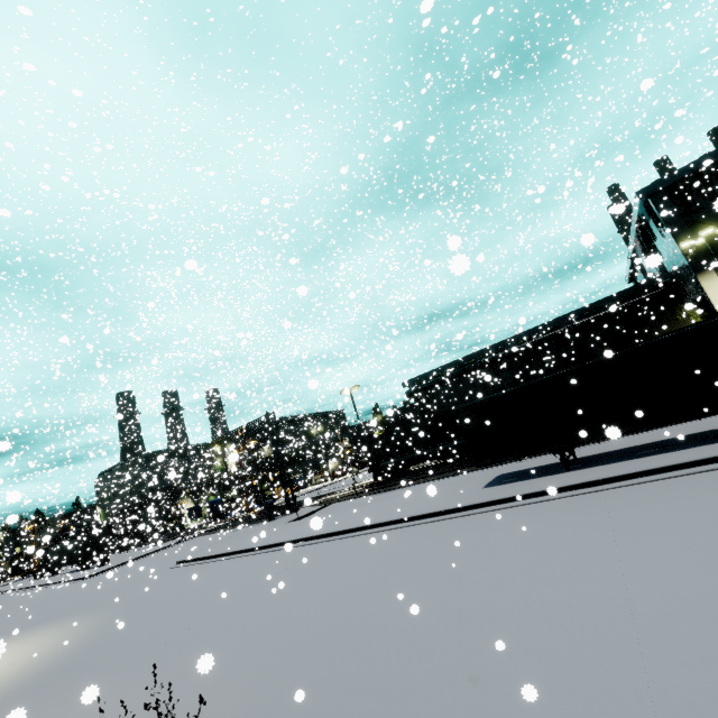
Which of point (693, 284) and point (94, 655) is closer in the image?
point (94, 655)

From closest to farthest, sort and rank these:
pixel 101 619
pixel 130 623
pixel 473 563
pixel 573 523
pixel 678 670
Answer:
1. pixel 678 670
2. pixel 473 563
3. pixel 573 523
4. pixel 130 623
5. pixel 101 619

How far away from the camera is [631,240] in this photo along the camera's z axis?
37.4 metres

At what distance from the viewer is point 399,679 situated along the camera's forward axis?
17.1 ft

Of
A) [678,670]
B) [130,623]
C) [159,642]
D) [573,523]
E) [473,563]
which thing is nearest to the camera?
[678,670]

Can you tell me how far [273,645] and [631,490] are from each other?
400 inches

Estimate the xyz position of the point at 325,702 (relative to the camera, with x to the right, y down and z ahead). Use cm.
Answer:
(-48, 496, 518)

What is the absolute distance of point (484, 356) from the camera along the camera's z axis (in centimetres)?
4481

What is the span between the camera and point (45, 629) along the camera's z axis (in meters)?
16.3

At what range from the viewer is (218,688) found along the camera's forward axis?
6.53m

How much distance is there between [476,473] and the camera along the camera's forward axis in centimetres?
2148

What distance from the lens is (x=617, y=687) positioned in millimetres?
3930

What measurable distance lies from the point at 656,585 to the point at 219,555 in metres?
21.1

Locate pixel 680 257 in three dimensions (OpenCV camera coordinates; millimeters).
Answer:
(26384, -8334, 29469)

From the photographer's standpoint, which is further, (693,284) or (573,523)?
(693,284)

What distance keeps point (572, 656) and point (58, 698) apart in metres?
11.1

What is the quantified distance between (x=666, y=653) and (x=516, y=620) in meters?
2.03

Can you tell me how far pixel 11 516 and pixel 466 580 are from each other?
8.58 m

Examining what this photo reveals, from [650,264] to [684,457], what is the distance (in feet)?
31.7

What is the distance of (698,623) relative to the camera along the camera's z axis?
4.49 meters

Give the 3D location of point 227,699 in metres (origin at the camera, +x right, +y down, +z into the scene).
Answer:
(-2.23, 5.76, 6.07)

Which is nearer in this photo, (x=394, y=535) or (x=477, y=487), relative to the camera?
(x=394, y=535)

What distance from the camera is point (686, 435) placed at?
1361cm
